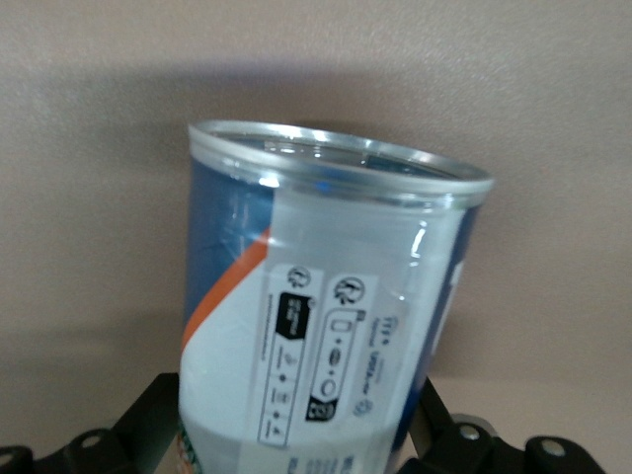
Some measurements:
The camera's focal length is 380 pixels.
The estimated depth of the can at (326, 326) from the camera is 8.7 cm.
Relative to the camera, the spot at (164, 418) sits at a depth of 13.3 cm.
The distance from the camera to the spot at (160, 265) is 14.6 cm.
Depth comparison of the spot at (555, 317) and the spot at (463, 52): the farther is the spot at (555, 317).
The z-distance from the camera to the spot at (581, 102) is 12.0 cm.
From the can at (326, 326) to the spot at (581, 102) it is 10.8 cm.
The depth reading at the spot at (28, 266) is 14.8 cm.
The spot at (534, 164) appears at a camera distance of 12.7 cm.
